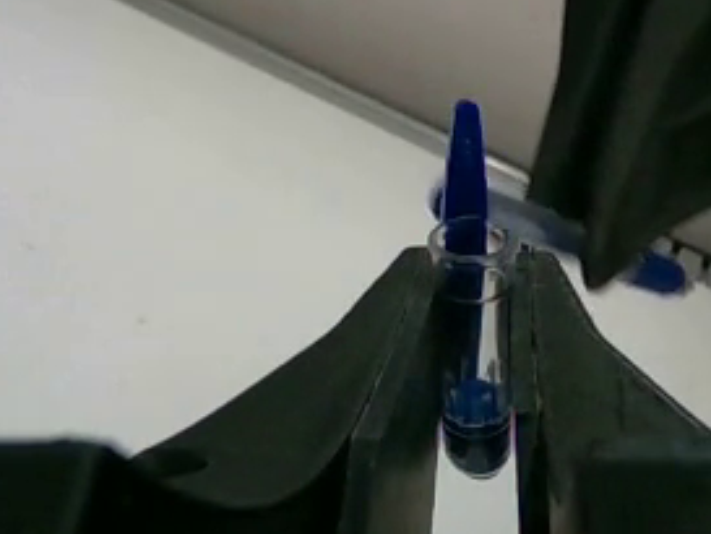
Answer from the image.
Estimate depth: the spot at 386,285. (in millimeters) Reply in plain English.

Along the camera's viewing axis, the spot at 386,285 is 130 mm out.

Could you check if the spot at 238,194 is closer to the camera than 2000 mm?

yes

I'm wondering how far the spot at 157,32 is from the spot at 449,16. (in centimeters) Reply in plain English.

As the crow flies, the spot at 449,16 to the spot at 157,32 is 25.0 cm.

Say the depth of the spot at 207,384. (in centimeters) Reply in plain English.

The camera sees the spot at 207,384 at a depth of 66.8 cm.

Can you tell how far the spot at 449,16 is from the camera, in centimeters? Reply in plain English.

Seen from the camera, the spot at 449,16 lies at a depth of 88.9 cm.

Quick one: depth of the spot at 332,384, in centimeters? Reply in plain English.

The camera is separated from the spot at 332,384 by 9.6 cm.

